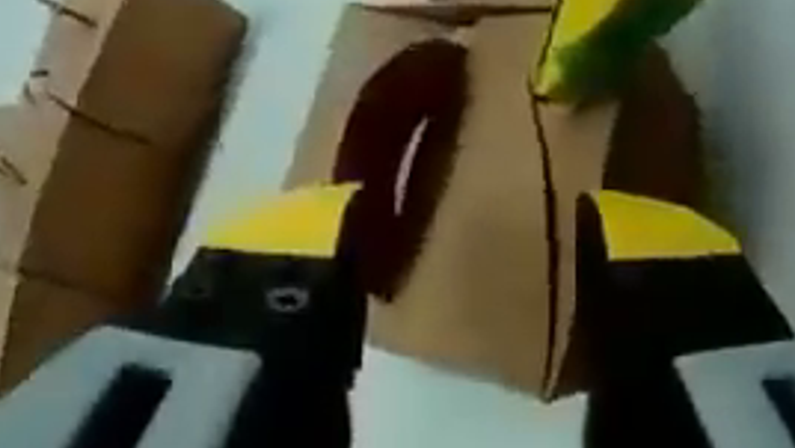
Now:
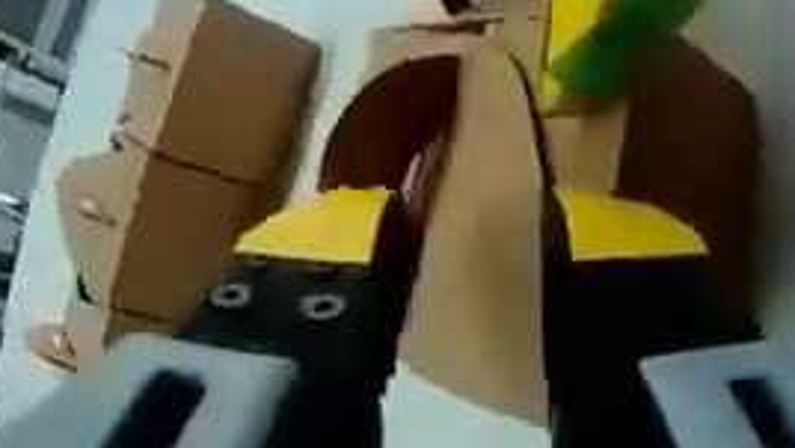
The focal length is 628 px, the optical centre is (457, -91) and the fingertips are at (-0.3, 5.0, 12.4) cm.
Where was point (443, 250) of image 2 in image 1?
[418, 230]
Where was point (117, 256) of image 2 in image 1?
[29, 217]
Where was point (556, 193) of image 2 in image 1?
[582, 192]
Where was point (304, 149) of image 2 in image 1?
[222, 122]
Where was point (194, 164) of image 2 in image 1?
[111, 126]
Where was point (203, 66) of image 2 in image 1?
[131, 25]
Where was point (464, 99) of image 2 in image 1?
[464, 87]
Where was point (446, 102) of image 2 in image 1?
[455, 82]
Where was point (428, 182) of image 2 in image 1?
[410, 168]
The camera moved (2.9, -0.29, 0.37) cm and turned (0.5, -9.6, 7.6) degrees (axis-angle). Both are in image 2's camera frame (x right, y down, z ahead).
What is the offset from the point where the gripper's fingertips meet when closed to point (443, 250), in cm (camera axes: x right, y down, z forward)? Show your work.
Match in image 1: (418, 230)
Lens distortion: large, but it has little effect on this depth
Corrected for the turn = (418, 230) rotated by (-0.5, 9.6, -7.6) degrees = (567, 235)
Shift in x = 567 - 443 = 124 px
Pixels from centre = 567 - 457 = 110 px
Depth = (focal length * move right - pixels from centre * move ahead) / shift = (628 * 2.9 - 110 * 0.37) / 124 = (1821.2 - 40.7) / 124 = 1780.5 / 124 = 14.4 cm
Right of the camera: about -0.4 cm
Down from the camera: about 8.7 cm
From the fingertips = (right, down, depth) - fingertips = (-0.4, 8.7, 14.4) - (-0.3, 5.0, 12.4) = (-0.1, 3.7, 2.0) cm
Between the fingers? no
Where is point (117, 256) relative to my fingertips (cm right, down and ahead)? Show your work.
Match in image 1: (29, 217)
Lens distortion: too large to triangulate
Depth by eye: about 26.7 cm
Right of the camera: about -18.6 cm
Down from the camera: about 18.9 cm
From the fingertips = (right, down, depth) - fingertips = (-18.6, 18.9, 26.7) - (-0.3, 5.0, 12.4) = (-18.3, 13.9, 14.3) cm
Between the fingers? no
